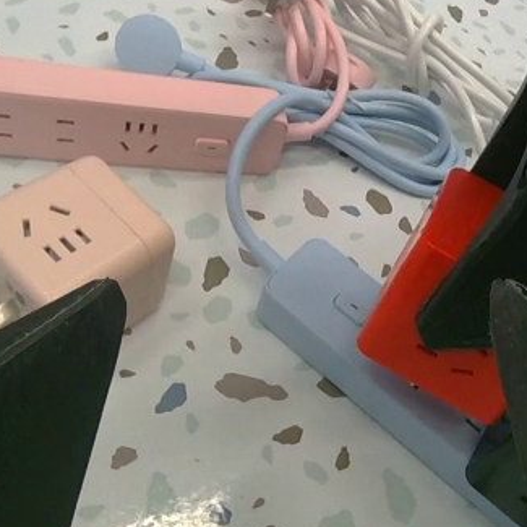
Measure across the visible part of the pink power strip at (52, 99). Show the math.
Actual span: about 4.7 cm
Opposite edges: (45, 158), (57, 63)
Span in the image = sqrt((57 - 45)^2 + (158 - 63)^2) = 96 px
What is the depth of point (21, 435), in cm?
9.9
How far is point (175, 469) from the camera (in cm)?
24.4
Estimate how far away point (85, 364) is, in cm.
12.5
